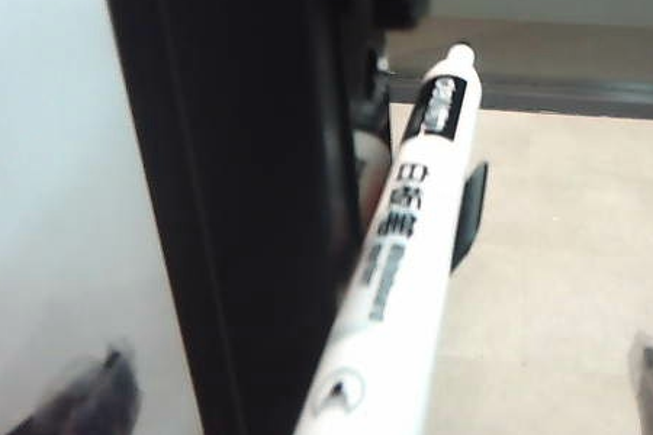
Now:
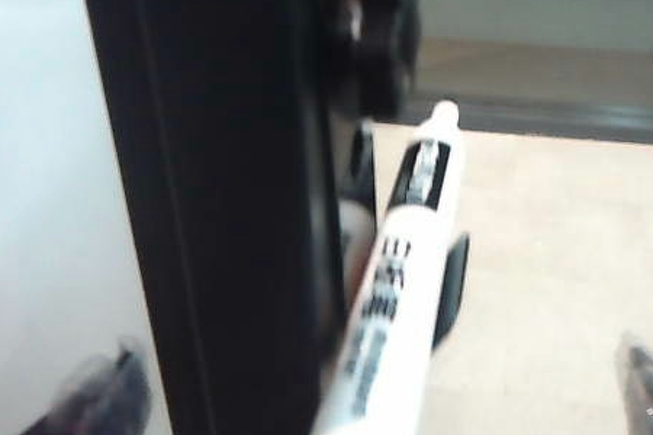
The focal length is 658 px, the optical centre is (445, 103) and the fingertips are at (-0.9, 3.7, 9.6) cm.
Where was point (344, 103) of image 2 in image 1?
[357, 18]
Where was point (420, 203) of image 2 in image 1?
[435, 133]
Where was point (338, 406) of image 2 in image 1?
[356, 313]
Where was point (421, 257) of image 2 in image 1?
[438, 181]
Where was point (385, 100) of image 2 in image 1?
[399, 11]
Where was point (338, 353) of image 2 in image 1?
[354, 271]
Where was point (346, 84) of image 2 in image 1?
[358, 0]
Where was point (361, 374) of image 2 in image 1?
[378, 284]
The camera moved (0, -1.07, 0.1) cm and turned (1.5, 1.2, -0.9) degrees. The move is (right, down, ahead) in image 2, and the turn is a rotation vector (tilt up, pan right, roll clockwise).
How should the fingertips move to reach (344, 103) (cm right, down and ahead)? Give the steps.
Match in image 1: (357, 18)
Lens distortion: small
Without the rotation = (357, 18) rotated by (-1.5, -1.2, 0.9) degrees = (344, 34)
Disparity in y = 34 - 103 = -69 px
Pixels from centre = 34 - 103 = -69 px
Depth = (focal length * move down - pixels from centre * move ahead) / disparity = (658 * (-1.07) - (-69) * 0.1) / (-69) = (-704.06 - (-6.9)) / (-69) = -697.16 / (-69) = 10.1 cm
Right of the camera = (x - centre x) * depth / focal length = (344 - 445) * 10.1 / 658 = -1.6 cm
Down from the camera = (y - centre y) * depth / focal length = (103 - 103) * 10.1 / 658 = 0.0 cm
From the fingertips = (right, down, depth) - fingertips = (-1.6, 0.0, 10.1) - (-0.9, 3.7, 9.6) = (-0.7, -3.7, 0.5) cm
Between the fingers? no
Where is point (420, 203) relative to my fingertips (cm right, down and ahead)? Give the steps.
Match in image 1: (435, 133)
Lens distortion: small
Without the rotation = (435, 133) rotated by (-1.5, -1.2, 0.9) degrees = (421, 150)
Disparity in y = 150 - 203 = -53 px
Pixels from centre = 150 - 103 = 47 px
Depth = (focal length * move down - pixels from centre * move ahead) / disparity = (658 * (-1.07) - 47 * 0.1) / (-53) = (-704.06 - 4.7) / (-53) = -708.76 / (-53) = 13.4 cm
Right of the camera = (x - centre x) * depth / focal length = (420 - 445) * 13.4 / 658 = -0.5 cm
Down from the camera = (y - centre y) * depth / focal length = (203 - 103) * 13.4 / 658 = 2.0 cm
From the fingertips = (right, down, depth) - fingertips = (-0.5, 2.0, 13.4) - (-0.9, 3.7, 9.6) = (0.4, -1.7, 3.8) cm
Between the fingers? no
